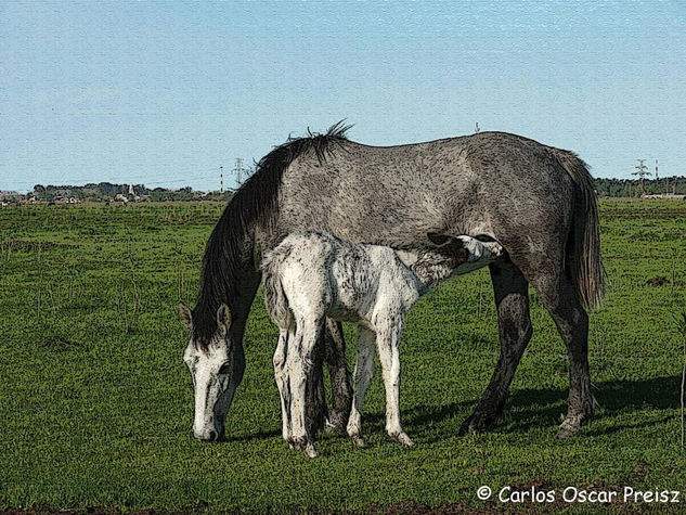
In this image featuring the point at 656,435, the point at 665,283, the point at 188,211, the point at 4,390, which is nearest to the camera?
the point at 656,435

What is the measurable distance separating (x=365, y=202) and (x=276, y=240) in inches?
37.8

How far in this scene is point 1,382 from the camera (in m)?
13.0

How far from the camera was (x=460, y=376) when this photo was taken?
13.1m

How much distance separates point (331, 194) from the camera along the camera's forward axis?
31.9 ft

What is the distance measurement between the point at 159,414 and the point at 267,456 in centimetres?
259

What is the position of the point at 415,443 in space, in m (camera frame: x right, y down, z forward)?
(0.68, 1.73, 9.06)

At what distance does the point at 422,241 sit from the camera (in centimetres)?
968

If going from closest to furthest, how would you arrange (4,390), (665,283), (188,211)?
1. (4,390)
2. (665,283)
3. (188,211)

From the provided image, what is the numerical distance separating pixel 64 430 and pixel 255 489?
345 centimetres

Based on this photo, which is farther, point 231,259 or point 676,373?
point 676,373

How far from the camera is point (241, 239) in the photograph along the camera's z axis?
9773mm

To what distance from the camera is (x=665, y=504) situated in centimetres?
679

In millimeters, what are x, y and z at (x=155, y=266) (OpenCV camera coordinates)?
(-5564, 257, 28922)

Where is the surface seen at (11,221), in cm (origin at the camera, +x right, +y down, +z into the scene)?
(-1839, -198, 5403)

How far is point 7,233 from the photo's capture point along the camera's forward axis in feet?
143

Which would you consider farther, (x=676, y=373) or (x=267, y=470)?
(x=676, y=373)

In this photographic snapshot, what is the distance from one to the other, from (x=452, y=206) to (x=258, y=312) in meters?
10.2

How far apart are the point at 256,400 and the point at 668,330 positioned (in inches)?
331

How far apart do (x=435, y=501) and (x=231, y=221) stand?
3935mm

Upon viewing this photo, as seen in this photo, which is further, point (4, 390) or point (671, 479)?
point (4, 390)

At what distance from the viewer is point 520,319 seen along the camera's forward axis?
1045 centimetres

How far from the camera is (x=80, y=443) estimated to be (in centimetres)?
955
